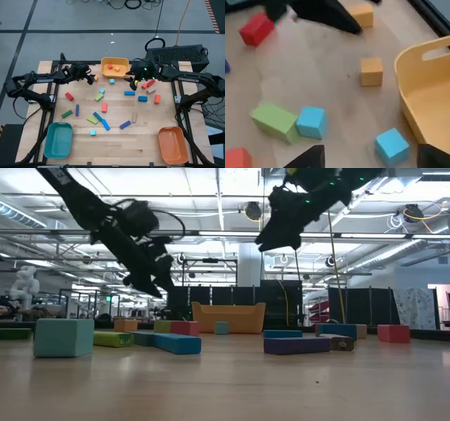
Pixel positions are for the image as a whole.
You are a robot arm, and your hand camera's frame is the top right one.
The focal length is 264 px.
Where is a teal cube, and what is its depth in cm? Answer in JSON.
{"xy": [392, 146], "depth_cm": 29.8}
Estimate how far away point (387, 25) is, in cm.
46.7
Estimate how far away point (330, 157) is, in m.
0.331
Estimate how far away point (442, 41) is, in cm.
31.9
